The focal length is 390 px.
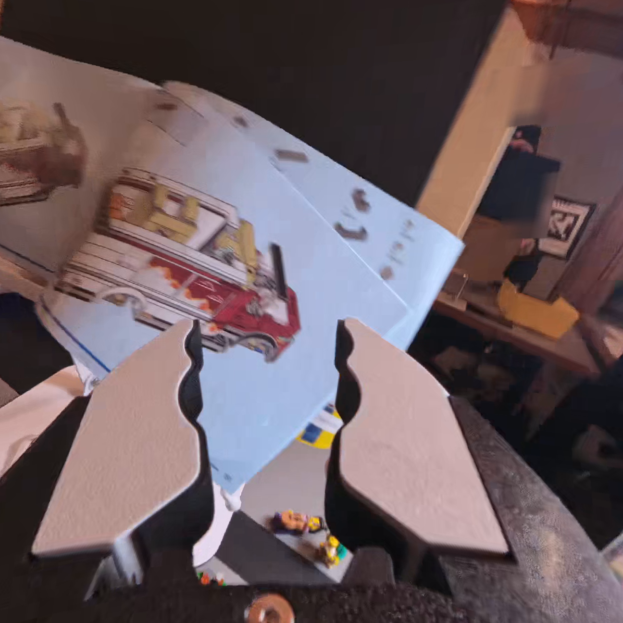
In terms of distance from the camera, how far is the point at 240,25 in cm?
21.5

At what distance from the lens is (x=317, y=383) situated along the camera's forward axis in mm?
199

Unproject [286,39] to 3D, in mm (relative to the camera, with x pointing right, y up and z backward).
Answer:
(-15, 135, -209)

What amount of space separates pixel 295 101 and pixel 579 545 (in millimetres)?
209

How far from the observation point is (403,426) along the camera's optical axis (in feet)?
0.277

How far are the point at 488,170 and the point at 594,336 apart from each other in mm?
1661

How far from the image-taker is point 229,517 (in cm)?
30.0

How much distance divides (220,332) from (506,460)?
14.0 centimetres

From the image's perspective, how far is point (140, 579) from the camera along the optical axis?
2.34 inches

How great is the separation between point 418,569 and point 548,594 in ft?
0.058

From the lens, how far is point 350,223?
0.653 feet

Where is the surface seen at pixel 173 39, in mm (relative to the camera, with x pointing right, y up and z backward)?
(-78, 148, -222)

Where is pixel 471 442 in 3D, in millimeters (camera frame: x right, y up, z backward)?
(32, -28, -81)

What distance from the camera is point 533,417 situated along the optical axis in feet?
5.885

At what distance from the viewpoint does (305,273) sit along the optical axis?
0.198 meters

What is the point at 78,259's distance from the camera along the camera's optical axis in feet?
0.612
